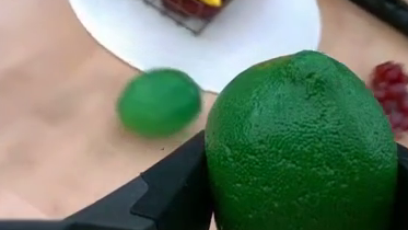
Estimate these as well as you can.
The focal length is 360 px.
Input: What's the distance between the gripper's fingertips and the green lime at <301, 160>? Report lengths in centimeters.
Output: roughly 3 cm
